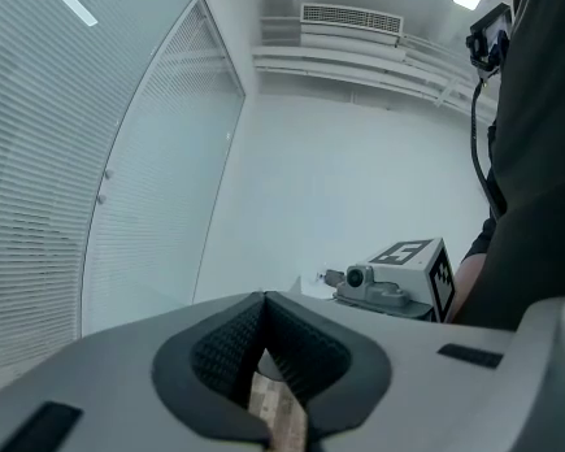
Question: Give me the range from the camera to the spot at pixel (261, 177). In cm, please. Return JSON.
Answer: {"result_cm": 196.4}

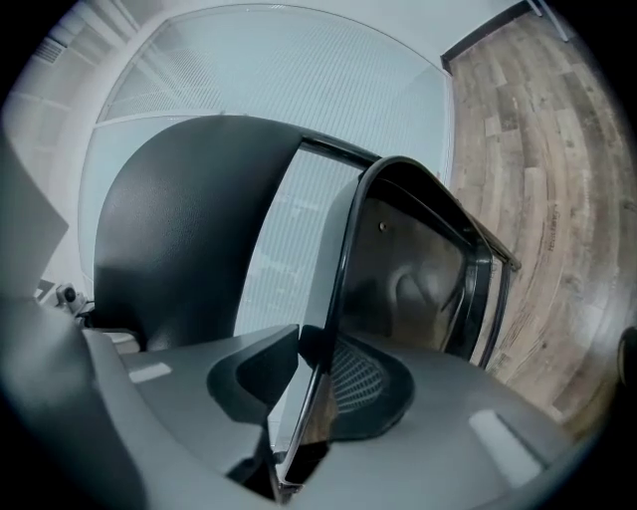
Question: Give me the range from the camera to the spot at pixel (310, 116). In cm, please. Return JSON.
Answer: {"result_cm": 50.2}

